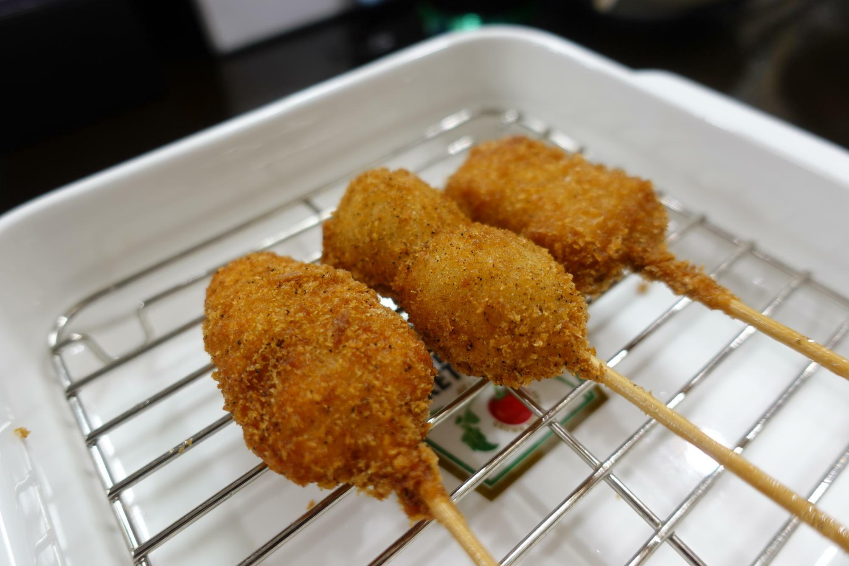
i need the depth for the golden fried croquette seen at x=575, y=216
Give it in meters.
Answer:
I'd say 0.155 meters.
